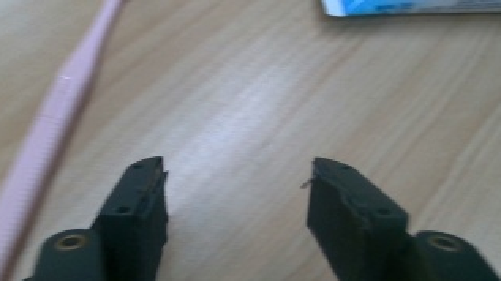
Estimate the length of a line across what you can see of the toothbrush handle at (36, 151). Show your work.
Actual size ≈ 1.4 cm
Opposite edges: (22, 145), (54, 160)
Size in the image = √((54 − 22)² + (160 − 145)²) = 35 px
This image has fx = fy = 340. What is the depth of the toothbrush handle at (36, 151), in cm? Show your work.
Depth = focal length × actual size ÷ size in the image = 340 × 1.4 ÷ 35 = 13.6 cm
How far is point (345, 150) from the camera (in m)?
0.15
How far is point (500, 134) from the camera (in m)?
0.16
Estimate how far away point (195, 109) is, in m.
0.15
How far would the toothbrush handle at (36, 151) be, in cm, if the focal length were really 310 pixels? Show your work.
Depth = focal length × actual size ÷ size in the image = 310 × 1.4 ÷ 35 = 12.4 cm
